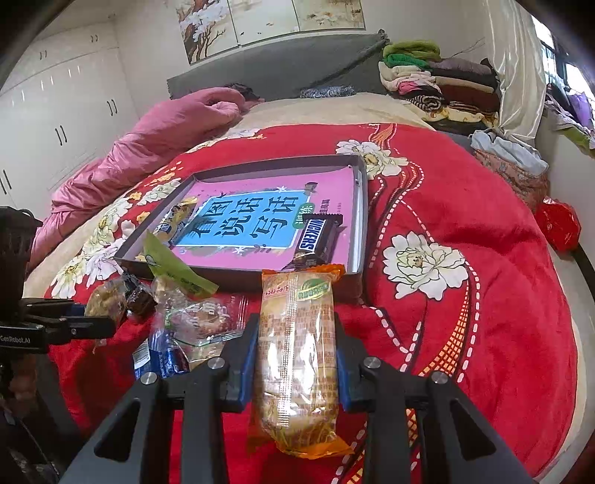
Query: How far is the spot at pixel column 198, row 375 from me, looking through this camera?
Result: 69 mm
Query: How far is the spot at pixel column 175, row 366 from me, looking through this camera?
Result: 138 mm
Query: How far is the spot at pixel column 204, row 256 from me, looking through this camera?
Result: 240 mm
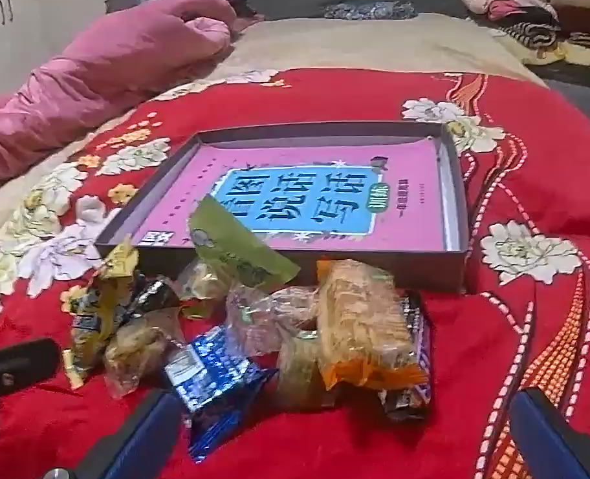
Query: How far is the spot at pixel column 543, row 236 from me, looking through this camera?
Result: 299 mm
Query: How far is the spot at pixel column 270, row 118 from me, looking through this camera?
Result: 561 mm
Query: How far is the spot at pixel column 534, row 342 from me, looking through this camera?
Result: 206 mm
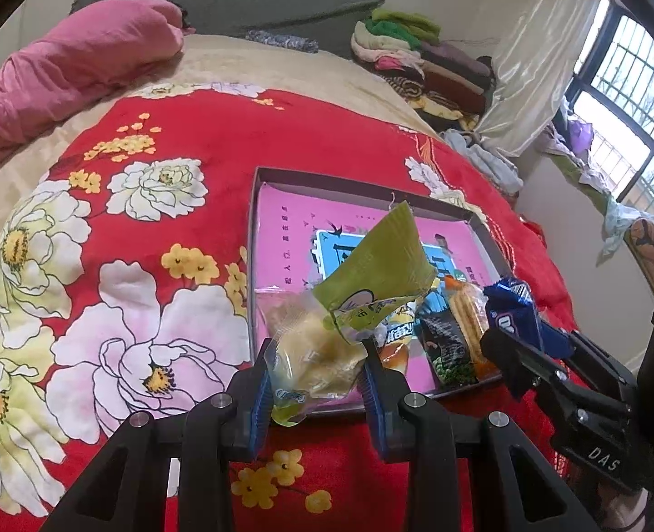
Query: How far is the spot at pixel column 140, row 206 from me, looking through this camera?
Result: 195 mm
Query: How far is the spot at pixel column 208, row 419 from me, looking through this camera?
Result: 66 mm
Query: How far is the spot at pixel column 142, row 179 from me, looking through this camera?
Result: 217 mm
